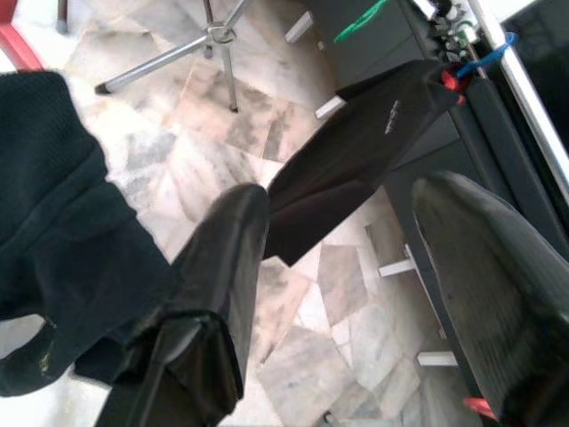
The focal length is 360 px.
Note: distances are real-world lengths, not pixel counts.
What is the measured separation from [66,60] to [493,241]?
1110 millimetres

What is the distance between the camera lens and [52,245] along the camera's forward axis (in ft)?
0.540

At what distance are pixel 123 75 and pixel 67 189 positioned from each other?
876 mm

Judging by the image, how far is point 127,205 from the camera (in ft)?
0.634

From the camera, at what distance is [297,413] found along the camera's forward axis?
3.285 feet

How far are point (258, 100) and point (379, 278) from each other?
2.723ft

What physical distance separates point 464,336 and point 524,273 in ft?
0.082

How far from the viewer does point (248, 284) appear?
7.4 cm

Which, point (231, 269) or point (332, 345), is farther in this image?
point (332, 345)

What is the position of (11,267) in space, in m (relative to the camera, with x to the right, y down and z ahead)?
(-0.120, 0.026, 0.157)

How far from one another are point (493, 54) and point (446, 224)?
1.642 ft

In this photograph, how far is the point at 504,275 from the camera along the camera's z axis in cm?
6.3

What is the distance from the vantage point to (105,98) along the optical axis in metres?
0.949

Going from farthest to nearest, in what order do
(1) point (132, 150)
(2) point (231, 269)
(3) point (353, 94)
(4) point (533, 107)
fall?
(1) point (132, 150) > (3) point (353, 94) > (4) point (533, 107) > (2) point (231, 269)

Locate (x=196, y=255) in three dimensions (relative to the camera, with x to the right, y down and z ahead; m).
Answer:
(-0.016, 0.009, 0.066)

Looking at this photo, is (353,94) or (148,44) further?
(148,44)

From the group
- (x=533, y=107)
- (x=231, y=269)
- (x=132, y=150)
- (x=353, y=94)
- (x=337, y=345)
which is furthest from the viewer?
(x=337, y=345)

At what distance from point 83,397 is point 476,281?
0.866 m

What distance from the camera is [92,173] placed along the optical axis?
170mm

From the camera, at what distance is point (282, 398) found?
98.7 centimetres

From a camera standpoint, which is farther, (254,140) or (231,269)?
(254,140)

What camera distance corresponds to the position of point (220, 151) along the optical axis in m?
1.128

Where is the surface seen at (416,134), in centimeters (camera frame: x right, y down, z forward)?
(18.3, -10.3, 50.2)
